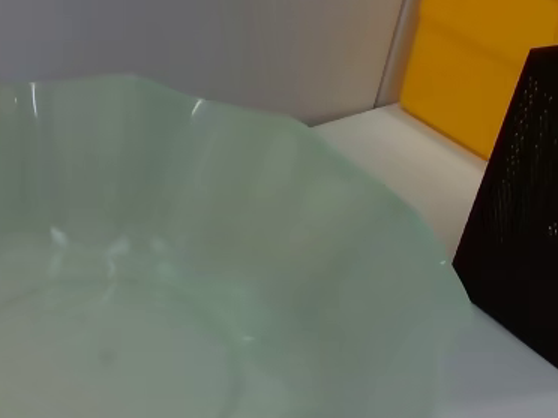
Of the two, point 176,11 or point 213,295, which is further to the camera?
point 176,11

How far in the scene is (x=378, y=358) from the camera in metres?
0.304

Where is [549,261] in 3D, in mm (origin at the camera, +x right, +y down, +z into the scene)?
(103, 20, 351)

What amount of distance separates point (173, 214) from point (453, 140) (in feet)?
0.692

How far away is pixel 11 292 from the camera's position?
33.5 cm

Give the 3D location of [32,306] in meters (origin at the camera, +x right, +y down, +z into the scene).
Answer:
(-0.089, 0.035, 0.332)

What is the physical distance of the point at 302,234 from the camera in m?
0.349

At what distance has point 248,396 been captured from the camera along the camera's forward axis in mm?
316

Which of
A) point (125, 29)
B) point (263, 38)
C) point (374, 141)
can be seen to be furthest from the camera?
point (374, 141)

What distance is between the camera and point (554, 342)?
1.173 ft

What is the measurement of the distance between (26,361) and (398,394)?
0.405ft

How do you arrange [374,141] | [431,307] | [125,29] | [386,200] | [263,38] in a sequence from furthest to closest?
[374,141], [263,38], [125,29], [386,200], [431,307]

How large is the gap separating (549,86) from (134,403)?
0.606 feet

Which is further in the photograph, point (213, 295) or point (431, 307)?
point (213, 295)

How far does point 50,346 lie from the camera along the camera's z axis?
317 millimetres

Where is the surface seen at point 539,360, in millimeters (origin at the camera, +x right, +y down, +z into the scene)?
(102, 59, 363)

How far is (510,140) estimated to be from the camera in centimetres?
35.2

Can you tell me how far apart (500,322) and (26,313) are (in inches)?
7.34

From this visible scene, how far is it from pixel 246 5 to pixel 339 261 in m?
0.147

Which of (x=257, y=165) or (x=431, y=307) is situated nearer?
(x=431, y=307)

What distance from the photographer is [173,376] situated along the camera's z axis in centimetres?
31.6

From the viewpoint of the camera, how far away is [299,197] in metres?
0.354

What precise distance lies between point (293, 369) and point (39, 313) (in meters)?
0.092
